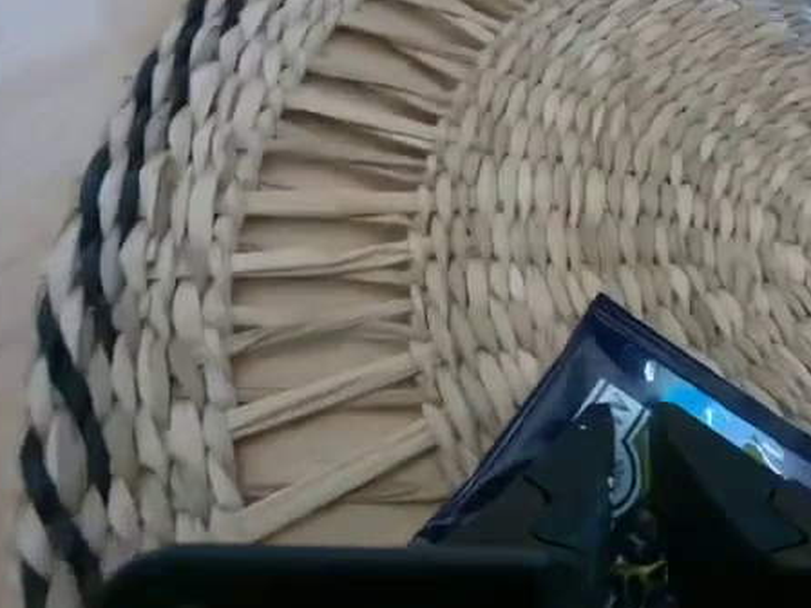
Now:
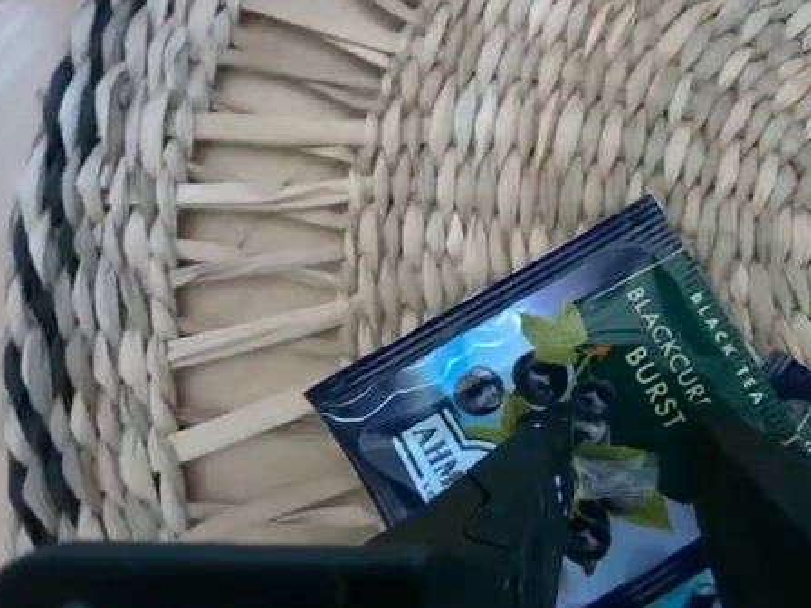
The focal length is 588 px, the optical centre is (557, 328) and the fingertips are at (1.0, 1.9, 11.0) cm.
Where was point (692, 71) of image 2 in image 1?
[679, 148]
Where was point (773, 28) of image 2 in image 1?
[727, 119]
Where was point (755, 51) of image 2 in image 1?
[720, 134]
